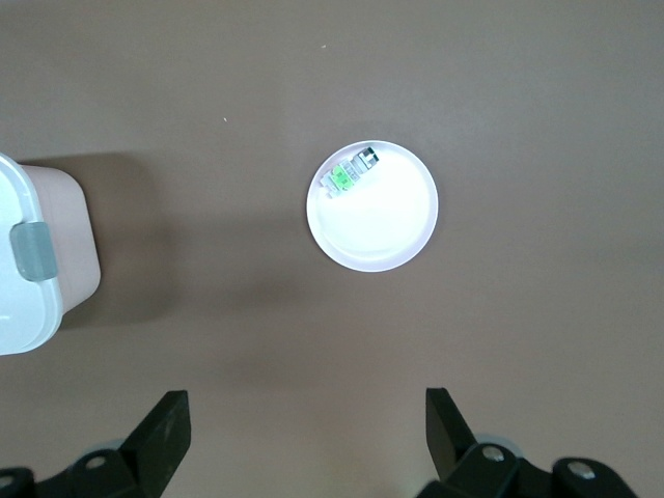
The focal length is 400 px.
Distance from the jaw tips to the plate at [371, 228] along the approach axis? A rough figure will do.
17 inches

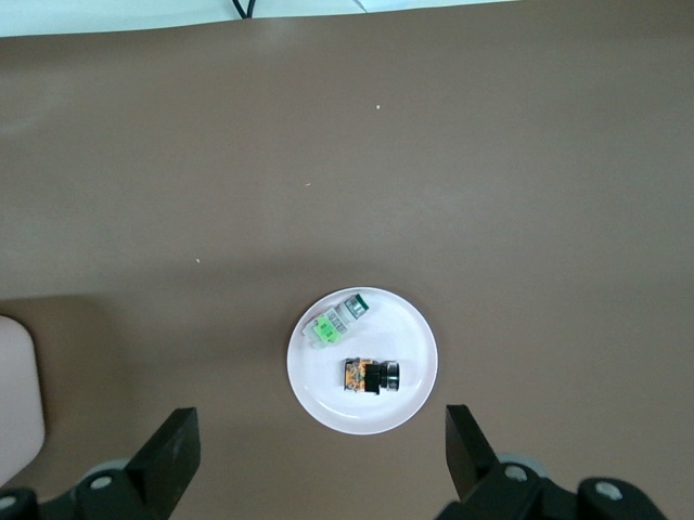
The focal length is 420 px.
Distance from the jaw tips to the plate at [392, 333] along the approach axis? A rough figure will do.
14 inches

